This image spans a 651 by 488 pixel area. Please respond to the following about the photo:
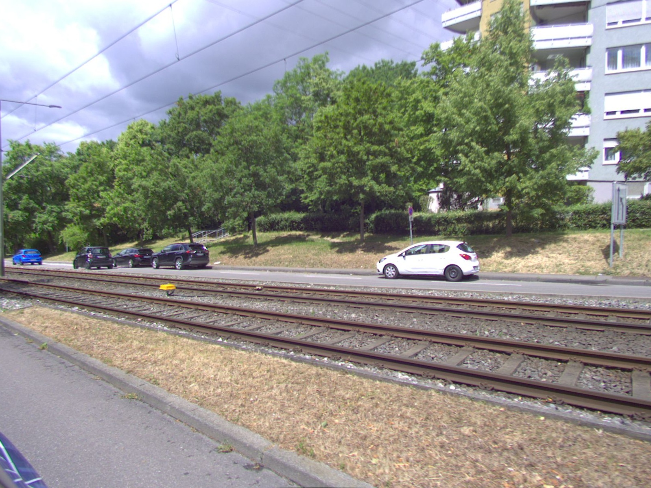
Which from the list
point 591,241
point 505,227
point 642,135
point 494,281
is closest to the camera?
point 494,281

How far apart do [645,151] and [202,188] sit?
27556mm

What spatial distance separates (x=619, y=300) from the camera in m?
9.08

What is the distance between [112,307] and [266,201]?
18382 millimetres

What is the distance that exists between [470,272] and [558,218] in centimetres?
1045

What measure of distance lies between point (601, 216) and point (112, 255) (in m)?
28.6

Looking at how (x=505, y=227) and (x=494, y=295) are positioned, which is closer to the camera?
(x=494, y=295)

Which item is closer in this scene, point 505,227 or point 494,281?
point 494,281

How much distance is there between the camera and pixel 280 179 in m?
27.1

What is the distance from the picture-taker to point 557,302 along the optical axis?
8407 millimetres

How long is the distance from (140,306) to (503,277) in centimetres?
1249

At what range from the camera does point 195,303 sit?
9989 millimetres

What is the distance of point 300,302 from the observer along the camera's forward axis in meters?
10.5

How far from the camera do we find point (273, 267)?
78.3ft

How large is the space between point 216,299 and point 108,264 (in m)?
18.1

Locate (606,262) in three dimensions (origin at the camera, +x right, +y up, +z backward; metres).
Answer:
(10.55, -0.70, -15.36)

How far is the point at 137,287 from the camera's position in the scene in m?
15.6

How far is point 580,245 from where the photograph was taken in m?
17.0

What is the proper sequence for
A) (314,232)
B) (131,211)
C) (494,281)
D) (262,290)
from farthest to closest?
(131,211), (314,232), (494,281), (262,290)

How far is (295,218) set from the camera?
34937mm

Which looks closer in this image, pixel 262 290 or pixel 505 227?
pixel 262 290

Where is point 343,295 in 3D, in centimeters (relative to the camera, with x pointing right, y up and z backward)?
(50, -141, -1141)

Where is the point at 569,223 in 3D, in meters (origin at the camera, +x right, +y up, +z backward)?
(12.84, 1.02, -21.51)
